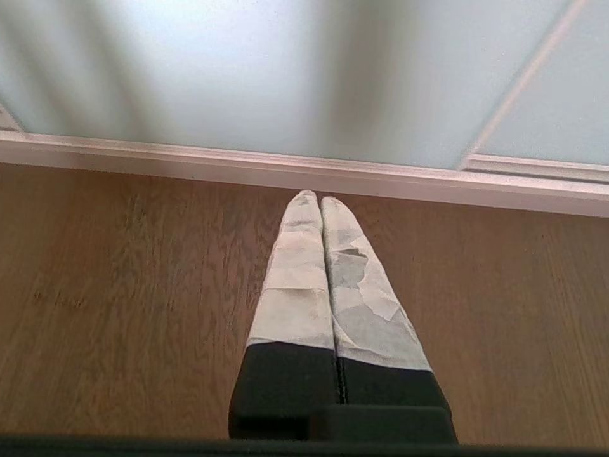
(1) Is point (155, 77) set back farther from the camera than point (481, 275)? Return a boolean.
Solution: False
(2) what is distance of point (196, 131) to the camera
Solution: It's about 696 millimetres away.
(3) From the camera, how far is point (12, 100)?
Solution: I'd say 652 millimetres.
